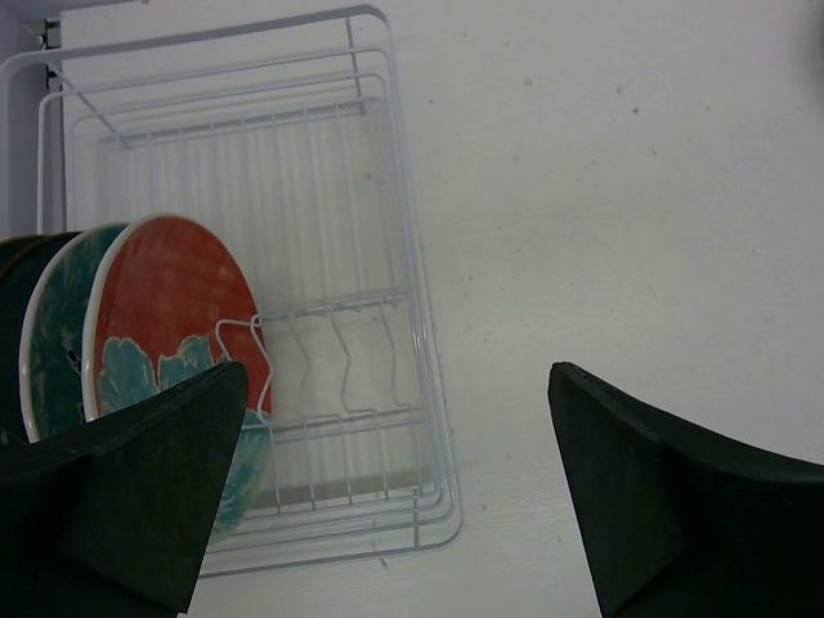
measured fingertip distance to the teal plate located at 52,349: 21.2 centimetres
